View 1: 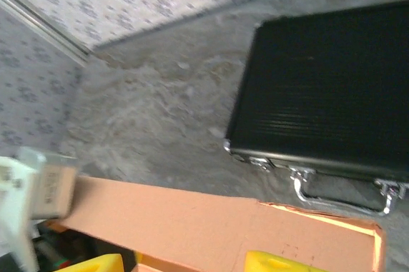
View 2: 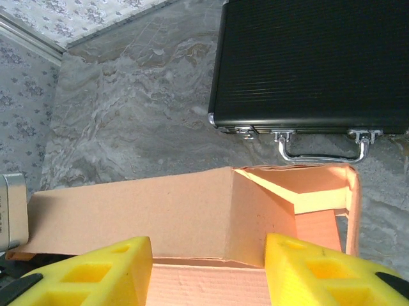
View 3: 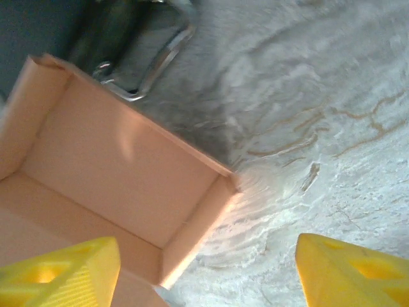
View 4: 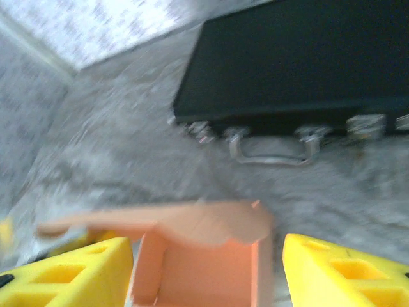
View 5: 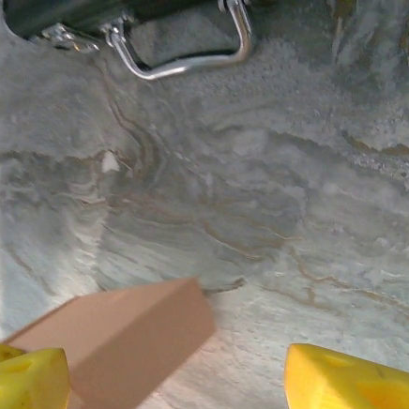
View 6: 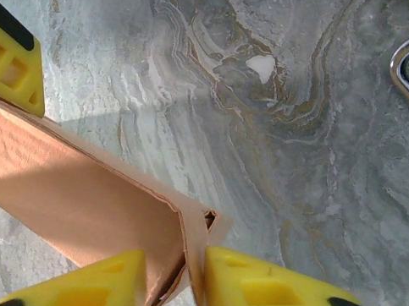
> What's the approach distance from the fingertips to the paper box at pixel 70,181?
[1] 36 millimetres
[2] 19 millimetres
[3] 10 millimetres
1
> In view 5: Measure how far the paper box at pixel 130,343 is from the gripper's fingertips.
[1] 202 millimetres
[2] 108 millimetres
2
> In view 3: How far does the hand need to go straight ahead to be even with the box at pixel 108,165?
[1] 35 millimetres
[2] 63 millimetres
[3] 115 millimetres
3
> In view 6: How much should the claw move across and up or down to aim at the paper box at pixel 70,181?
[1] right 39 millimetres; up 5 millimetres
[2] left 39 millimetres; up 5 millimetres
2
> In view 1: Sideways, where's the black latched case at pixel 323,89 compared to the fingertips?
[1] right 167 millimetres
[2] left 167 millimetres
1
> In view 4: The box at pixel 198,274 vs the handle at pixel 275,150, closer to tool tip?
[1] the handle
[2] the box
2
